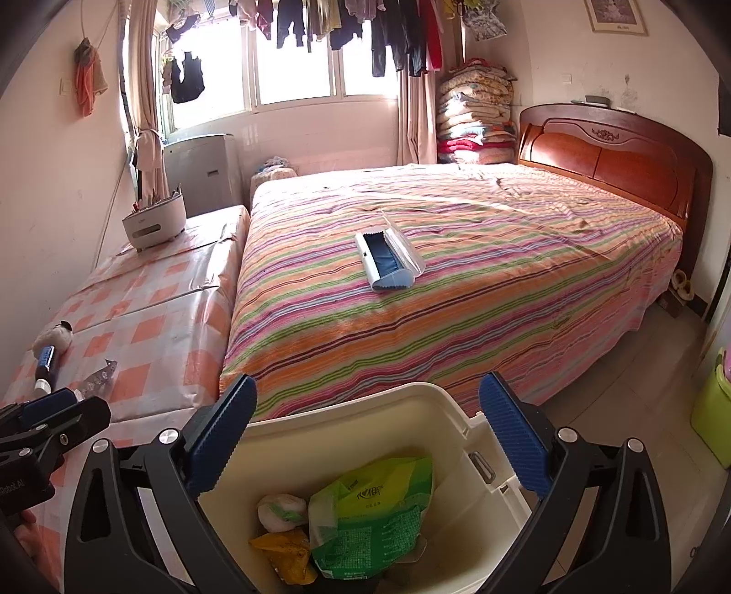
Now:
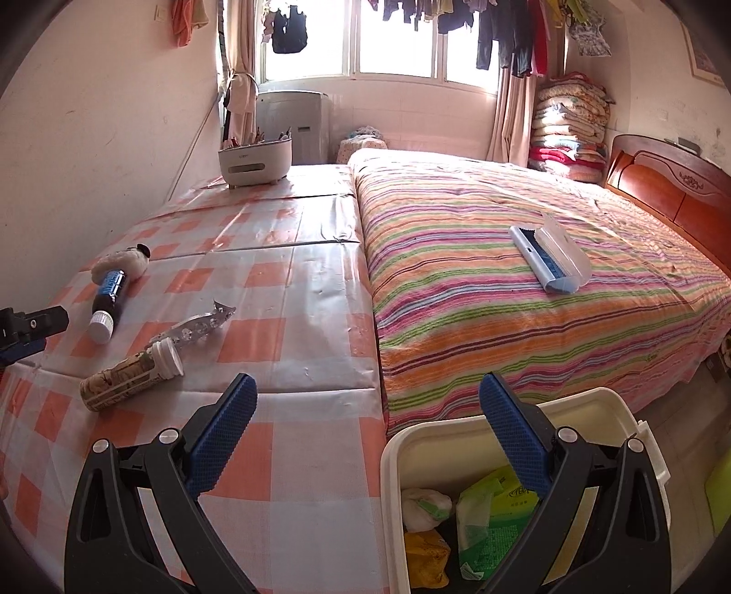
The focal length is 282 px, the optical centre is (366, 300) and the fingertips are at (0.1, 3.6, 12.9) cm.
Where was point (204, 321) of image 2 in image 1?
[99, 374]
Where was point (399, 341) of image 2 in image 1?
[232, 367]
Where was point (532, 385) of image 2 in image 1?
[379, 387]
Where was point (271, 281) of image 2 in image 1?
[148, 334]
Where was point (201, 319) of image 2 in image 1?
[97, 373]
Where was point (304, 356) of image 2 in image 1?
[155, 389]
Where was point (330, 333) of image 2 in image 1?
[172, 370]
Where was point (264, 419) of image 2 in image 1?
[128, 437]
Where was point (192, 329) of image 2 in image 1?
[92, 382]
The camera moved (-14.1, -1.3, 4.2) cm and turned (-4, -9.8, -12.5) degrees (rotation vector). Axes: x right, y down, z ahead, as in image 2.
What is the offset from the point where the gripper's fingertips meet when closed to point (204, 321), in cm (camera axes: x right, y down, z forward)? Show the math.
Same point in image 1: (99, 374)
Lens distortion: too large to triangulate
Estimated depth ≈ 22.1 cm
Right of the camera ≈ -14.4 cm
Down from the camera ≈ 1.9 cm
From the fingertips = (right, down, depth) - fingertips = (-14.4, 1.9, 22.1) - (0.1, 3.6, 12.9) = (-14.5, -1.7, 9.2) cm
Is that point where the fingertips would close? no
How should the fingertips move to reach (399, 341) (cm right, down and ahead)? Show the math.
Same point in image 1: (232, 367)
Lens distortion: too large to triangulate
Estimated depth ≈ 26.7 cm
Right of the camera = (x - centre x) * depth / focal length = (399 - 366) * 26.7 / 282 = 3.1 cm
Down from the camera = (y - centre y) * depth / focal length = (341 - 300) * 26.7 / 282 = 3.9 cm
From the fingertips = (right, down, depth) - fingertips = (3.1, 3.9, 26.7) - (0.1, 3.6, 12.9) = (3.0, 0.3, 13.8) cm
Is that point where the fingertips would close? no
